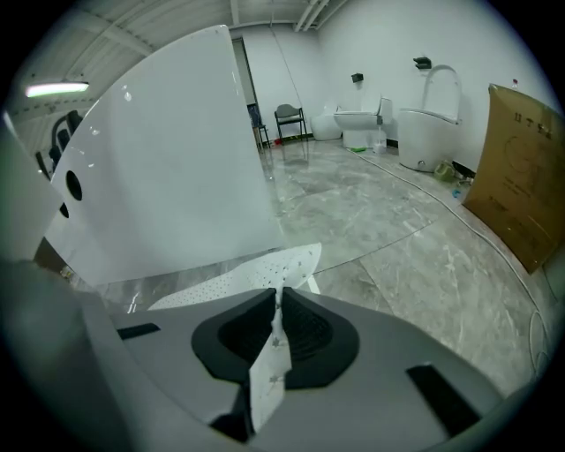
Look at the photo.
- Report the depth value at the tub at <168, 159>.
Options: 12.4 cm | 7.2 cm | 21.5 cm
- 21.5 cm
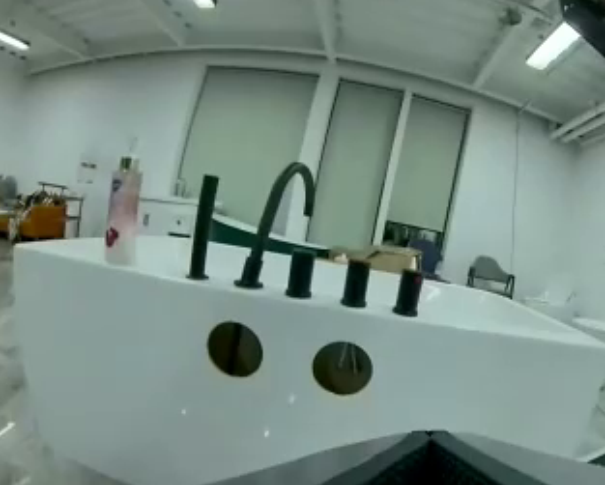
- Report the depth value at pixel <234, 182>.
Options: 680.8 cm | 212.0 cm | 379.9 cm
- 379.9 cm
